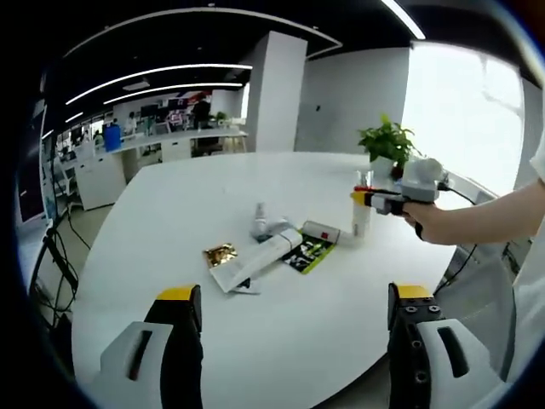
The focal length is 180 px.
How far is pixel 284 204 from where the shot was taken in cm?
54.7

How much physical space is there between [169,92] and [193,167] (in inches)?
219.69

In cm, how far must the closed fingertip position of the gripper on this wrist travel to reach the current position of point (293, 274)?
19.9

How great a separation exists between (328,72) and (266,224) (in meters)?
3.46

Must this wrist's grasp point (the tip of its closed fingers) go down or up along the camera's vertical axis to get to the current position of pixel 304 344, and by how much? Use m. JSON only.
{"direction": "down", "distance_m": 0.133}

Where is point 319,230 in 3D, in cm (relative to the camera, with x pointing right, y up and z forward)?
(6.4, -4.6, 39.4)

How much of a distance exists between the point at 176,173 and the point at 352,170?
956 millimetres

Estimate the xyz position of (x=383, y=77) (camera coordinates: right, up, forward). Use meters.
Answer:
(1.323, 1.888, 1.791)

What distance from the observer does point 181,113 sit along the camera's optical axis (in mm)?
3616

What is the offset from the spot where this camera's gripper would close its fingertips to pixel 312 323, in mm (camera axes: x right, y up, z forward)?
(34, -117, 102)

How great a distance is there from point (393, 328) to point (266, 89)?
9.589ft

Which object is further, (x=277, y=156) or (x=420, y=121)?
(x=420, y=121)

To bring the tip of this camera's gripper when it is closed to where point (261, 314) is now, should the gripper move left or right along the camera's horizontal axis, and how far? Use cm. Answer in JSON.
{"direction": "left", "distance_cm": 4.0}

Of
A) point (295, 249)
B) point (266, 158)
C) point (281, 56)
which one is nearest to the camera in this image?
point (295, 249)

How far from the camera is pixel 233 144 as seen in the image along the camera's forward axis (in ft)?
10.75

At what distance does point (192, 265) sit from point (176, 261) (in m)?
0.04

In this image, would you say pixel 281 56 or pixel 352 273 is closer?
pixel 352 273

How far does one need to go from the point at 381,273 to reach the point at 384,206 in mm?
140

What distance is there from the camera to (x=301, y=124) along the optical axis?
3.44 meters

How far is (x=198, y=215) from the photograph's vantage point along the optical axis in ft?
1.45

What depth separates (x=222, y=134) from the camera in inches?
86.40

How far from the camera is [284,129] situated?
2.79 m

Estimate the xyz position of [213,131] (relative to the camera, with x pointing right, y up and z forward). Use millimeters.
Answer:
(-1222, 1229, 2464)

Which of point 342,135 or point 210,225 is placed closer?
point 210,225

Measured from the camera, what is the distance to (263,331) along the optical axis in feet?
0.68

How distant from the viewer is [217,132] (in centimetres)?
235.4

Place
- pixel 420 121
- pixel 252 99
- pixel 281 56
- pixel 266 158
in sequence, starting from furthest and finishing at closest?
pixel 252 99, pixel 281 56, pixel 420 121, pixel 266 158
